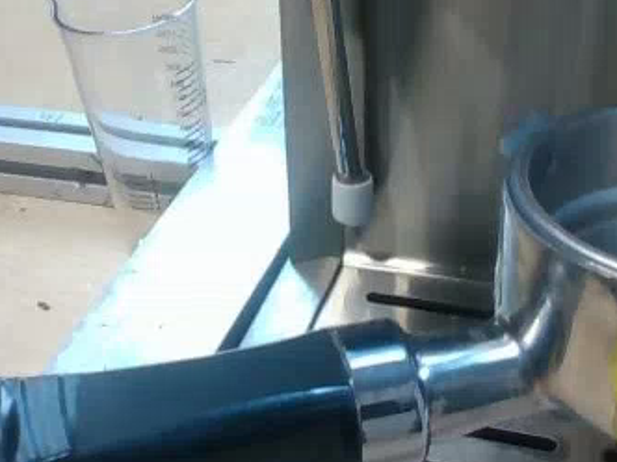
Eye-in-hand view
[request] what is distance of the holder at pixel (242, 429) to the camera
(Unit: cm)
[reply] The depth is 17.3 centimeters.
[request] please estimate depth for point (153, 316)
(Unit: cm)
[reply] About 36.6 centimeters.
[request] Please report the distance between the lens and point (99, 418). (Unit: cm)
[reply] Approximately 17.3 centimeters.
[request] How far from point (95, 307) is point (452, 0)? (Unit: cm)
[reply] Roughly 15.4 centimeters.
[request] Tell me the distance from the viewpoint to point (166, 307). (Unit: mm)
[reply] Roughly 370 millimeters from the viewpoint.
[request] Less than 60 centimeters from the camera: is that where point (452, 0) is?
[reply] Yes.
